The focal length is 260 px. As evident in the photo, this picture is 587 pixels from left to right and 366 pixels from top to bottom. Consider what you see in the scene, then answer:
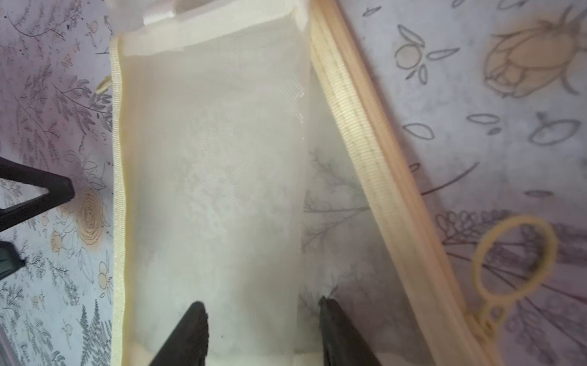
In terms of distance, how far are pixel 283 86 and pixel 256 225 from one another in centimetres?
5.7

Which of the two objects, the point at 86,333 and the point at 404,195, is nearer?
the point at 404,195

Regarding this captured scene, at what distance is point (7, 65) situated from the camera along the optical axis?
231 millimetres

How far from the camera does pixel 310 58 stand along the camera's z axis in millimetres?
100

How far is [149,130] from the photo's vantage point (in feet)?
0.457

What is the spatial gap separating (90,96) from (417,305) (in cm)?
22.3

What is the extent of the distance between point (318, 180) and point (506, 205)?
56 millimetres

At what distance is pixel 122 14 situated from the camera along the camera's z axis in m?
0.150

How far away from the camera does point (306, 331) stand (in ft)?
0.358

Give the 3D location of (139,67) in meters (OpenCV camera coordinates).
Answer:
(-0.091, -0.064, 0.140)

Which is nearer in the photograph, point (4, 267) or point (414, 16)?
point (414, 16)

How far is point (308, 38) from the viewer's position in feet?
0.321

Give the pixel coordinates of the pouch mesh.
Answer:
[213,145]

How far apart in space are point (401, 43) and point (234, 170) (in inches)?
3.09

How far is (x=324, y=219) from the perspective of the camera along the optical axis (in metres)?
0.105

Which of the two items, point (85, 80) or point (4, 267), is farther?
point (85, 80)

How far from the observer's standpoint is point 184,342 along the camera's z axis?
2.86 inches

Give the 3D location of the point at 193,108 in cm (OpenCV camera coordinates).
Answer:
(-5.0, -3.4, 12.1)
